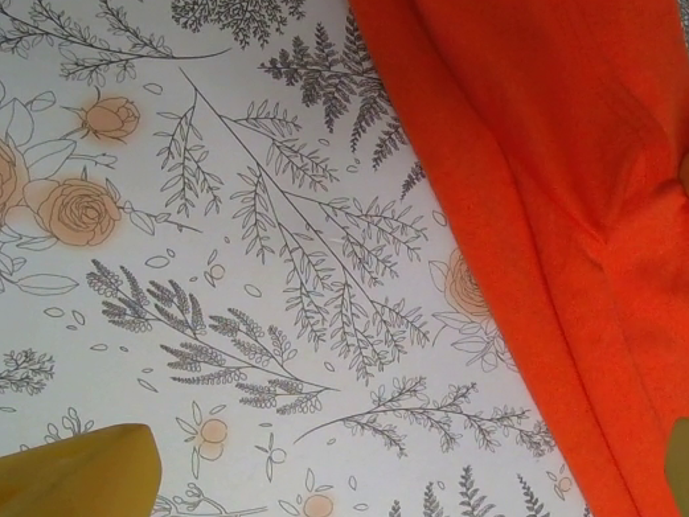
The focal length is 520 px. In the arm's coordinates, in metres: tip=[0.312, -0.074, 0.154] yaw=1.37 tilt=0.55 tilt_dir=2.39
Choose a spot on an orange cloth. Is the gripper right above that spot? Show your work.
Orange cloth: pixel (529, 56)
Spot straight below the gripper: (316, 339)
Error right in the image ≈ 0.098 m
Error up in the image ≈ 0.127 m
Image right, in the arm's axes = (cos(yaw), sin(yaw)) = (cos(1.37), sin(1.37)) = (0.199, 0.980)
Image up, in the arm's axes = (-sin(yaw), cos(yaw)) = (-0.980, 0.199)
Move = error right × image right + error up × image up = 0.098 × (0.199, 0.980) + 0.127 × (-0.980, 0.199) = (-0.105, 0.121) m
Target = tip + move = (0.312, -0.074) + (-0.105, 0.121) = (0.207, 0.047) m
Length of the move = √((-0.105)² + 0.121²) = 0.160 m
Lined up (within 0.02 m)? 0.160 ≥ 0.02, so no
